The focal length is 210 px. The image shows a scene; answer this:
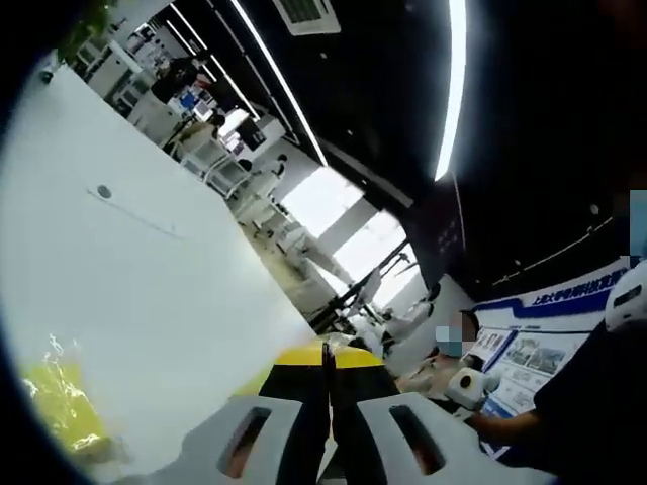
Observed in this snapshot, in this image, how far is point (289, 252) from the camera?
17.014 feet

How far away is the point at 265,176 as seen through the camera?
3.390 m

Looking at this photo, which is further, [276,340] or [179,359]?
[276,340]

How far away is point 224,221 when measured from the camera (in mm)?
841

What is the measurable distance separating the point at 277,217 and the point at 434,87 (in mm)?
4079

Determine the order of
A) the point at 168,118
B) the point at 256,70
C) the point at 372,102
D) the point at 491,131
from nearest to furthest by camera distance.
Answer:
the point at 491,131 < the point at 168,118 < the point at 372,102 < the point at 256,70

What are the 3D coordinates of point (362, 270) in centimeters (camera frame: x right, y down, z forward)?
(80.8, 63.0, 481.7)

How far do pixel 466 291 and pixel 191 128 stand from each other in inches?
232.31

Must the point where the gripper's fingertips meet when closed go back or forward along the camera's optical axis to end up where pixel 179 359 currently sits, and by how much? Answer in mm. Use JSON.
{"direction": "forward", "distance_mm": 82}

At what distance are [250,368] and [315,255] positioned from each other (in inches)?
187.43

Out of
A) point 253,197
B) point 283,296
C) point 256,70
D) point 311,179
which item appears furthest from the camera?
point 311,179

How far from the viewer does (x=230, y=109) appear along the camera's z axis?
2.584 metres

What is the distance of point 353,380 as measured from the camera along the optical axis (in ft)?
0.220

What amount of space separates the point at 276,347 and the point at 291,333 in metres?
0.128

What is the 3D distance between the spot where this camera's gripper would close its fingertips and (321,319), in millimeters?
927

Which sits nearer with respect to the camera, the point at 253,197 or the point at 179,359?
the point at 179,359

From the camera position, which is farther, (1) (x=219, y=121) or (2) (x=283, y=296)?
(1) (x=219, y=121)

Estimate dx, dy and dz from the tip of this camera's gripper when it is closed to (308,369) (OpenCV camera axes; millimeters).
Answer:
(-5, 4, -45)

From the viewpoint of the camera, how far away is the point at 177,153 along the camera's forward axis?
6.174ft

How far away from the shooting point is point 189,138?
1.900 meters

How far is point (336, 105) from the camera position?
3.306m

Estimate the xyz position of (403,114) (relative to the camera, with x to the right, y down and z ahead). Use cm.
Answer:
(102.0, -169.9, 234.4)

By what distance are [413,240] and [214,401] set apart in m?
0.844

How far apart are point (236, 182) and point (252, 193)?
489 mm

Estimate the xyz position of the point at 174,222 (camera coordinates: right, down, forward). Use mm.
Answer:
(-398, -52, 454)

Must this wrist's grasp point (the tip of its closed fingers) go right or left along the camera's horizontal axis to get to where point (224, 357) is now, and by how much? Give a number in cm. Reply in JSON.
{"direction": "left", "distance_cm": 16.7}

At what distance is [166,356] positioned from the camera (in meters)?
0.189
